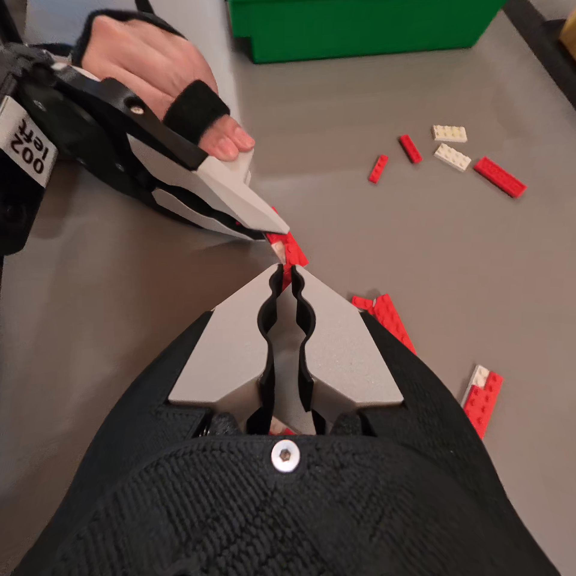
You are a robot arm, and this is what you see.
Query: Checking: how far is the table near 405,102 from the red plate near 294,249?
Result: 23.1 cm
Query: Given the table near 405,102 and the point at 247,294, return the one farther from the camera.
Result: the table near 405,102
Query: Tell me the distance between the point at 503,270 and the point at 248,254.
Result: 21.7 cm
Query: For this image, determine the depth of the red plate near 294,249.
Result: 16.5 cm
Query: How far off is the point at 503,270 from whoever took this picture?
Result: 20.6 cm
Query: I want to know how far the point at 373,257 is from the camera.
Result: 20.5 cm
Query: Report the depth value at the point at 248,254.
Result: 20.0 cm
